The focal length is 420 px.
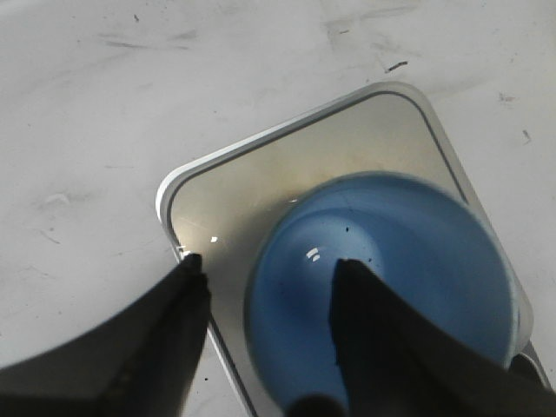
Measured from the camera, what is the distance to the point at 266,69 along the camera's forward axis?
24.3 centimetres

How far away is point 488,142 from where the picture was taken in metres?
0.25

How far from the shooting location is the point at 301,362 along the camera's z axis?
16.5 cm

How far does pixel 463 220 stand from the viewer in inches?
4.97

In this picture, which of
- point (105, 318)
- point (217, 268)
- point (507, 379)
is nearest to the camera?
point (507, 379)

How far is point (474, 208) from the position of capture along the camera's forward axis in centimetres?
20.8

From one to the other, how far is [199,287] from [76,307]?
14.2cm

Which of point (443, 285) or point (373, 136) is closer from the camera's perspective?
point (443, 285)

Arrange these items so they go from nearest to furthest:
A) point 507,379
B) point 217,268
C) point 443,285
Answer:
point 507,379
point 443,285
point 217,268

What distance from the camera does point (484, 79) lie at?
0.837 feet

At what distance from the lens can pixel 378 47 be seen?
25.1cm

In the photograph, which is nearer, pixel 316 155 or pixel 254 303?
pixel 254 303

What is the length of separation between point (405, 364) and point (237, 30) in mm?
210

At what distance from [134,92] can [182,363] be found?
17.5cm

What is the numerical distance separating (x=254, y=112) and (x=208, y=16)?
61mm

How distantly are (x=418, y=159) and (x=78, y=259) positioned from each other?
18.1cm

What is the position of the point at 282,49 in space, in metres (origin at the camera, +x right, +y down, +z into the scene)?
(0.002, -0.081, 0.246)

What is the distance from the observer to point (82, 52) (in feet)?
0.78

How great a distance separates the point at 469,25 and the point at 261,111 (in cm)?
13.7

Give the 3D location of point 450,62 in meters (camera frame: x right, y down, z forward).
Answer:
(0.102, -0.075, 0.254)

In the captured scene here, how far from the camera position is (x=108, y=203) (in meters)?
0.23

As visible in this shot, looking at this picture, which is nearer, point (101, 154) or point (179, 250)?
point (179, 250)

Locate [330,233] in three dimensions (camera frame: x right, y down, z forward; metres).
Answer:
(0.022, 0.019, 0.184)
